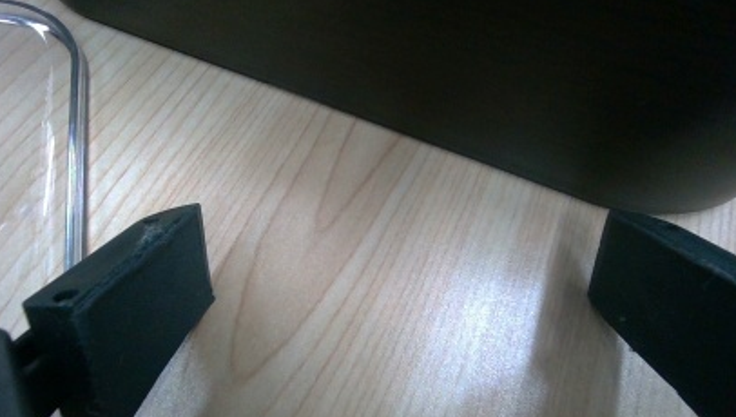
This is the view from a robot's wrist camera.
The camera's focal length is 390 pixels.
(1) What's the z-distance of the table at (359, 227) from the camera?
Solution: 102 millimetres
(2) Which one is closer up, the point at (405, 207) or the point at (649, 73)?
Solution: the point at (649, 73)
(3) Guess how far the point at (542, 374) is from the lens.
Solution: 88 millimetres
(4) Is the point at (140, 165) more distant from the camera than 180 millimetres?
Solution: no
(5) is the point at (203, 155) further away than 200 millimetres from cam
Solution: no
